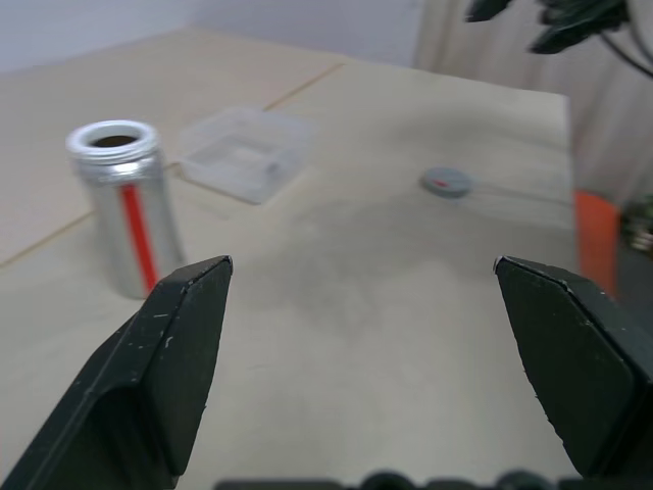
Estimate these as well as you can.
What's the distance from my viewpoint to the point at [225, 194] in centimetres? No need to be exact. approx. 37 cm
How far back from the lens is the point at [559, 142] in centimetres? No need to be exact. approx. 51 cm
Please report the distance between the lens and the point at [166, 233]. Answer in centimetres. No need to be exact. approx. 25 cm
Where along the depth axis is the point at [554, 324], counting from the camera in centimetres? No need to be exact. approx. 8 cm
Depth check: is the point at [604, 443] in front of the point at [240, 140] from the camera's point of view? yes
